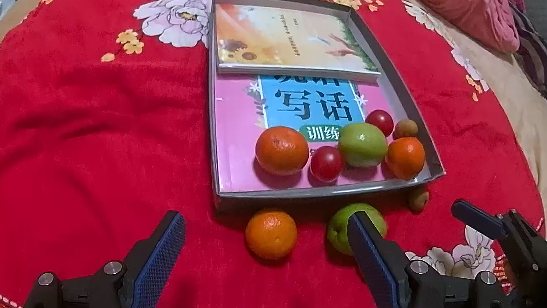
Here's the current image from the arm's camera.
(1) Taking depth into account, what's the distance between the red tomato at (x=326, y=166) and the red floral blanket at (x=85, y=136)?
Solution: 23 cm
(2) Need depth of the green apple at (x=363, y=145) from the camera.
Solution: 21 cm
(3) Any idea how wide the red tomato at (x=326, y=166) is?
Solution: 3 cm
